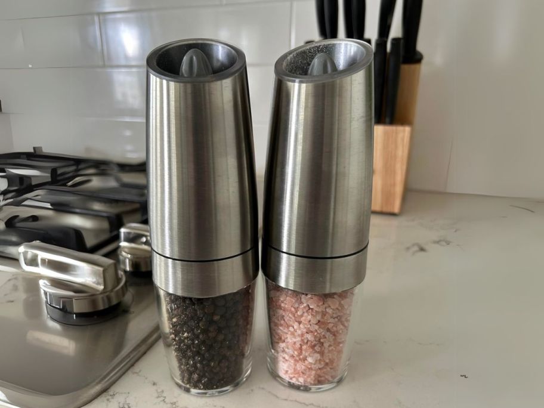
- how long the grinder top cap at 195,60 is? Measure in mm. Roughly is fine.
= 56
- how long the electric pepper grinder at 201,210 is? Measure in mm. Roughly is fine.
= 205
- Is the electric pepper grinder at 201,210 nearer the camera than the wooden knife block at 395,146, or is it the reverse?
= electric pepper grinder
- Before I pick it up, is the electric pepper grinder at 201,210 wider than 30 millimeters? (Y/N)
= Y
- What is the depth value of the grinder top cap at 195,60? Measure in mm. Roughly is fine.
= 344
